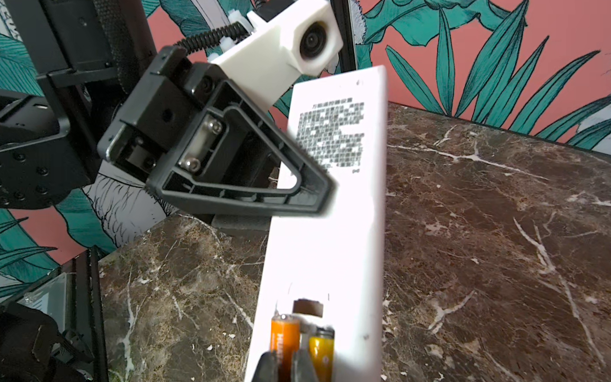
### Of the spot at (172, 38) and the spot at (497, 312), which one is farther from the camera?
the spot at (172, 38)

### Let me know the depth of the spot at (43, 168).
17.6cm

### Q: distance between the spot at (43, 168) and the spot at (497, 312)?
42.2cm

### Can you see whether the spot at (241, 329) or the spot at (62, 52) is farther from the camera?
the spot at (241, 329)

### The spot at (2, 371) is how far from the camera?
23.8cm

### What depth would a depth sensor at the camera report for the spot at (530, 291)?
33.2cm

